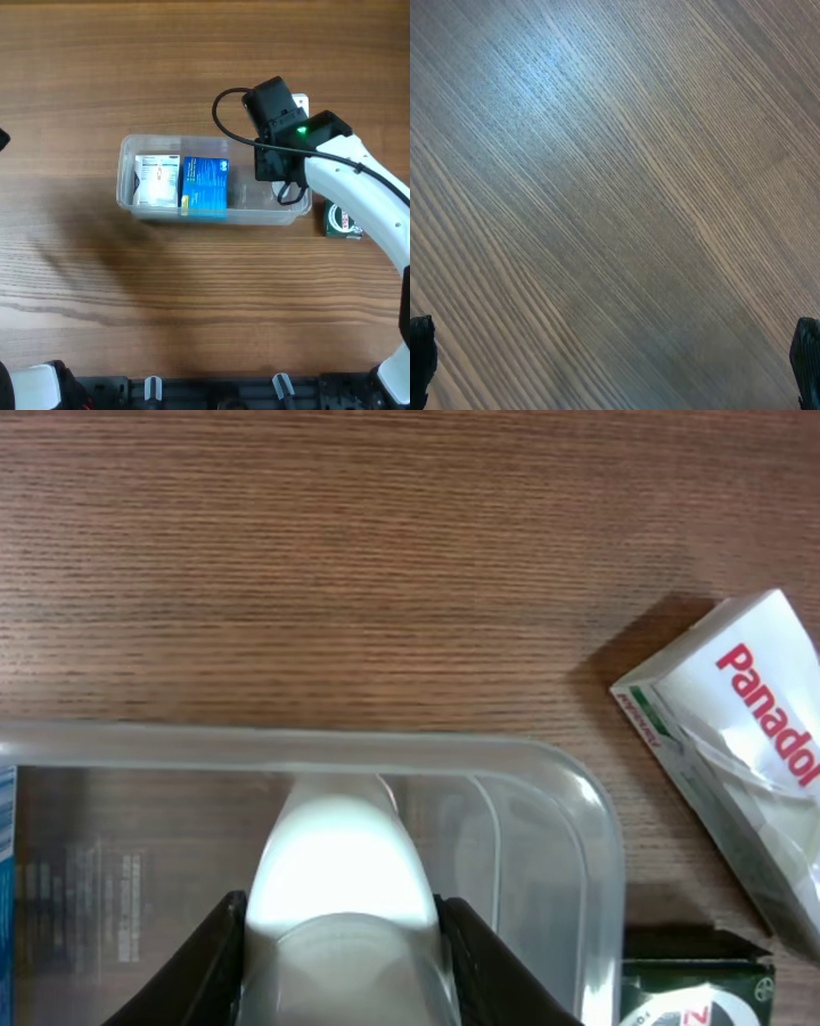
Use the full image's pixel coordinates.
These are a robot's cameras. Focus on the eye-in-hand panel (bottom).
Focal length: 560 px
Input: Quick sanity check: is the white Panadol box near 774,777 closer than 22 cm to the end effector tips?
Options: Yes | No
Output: Yes
